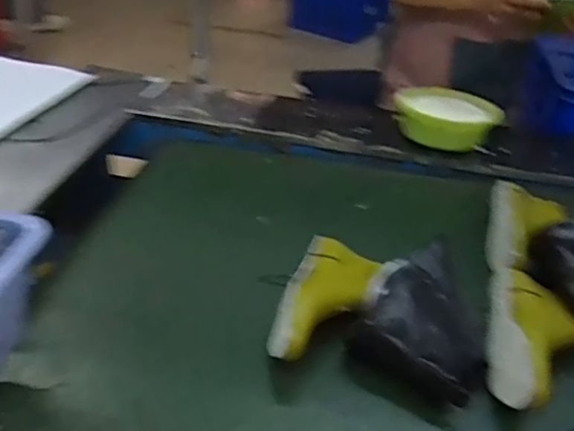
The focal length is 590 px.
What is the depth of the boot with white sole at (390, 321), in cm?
74.1
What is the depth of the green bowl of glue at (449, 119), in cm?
116.8
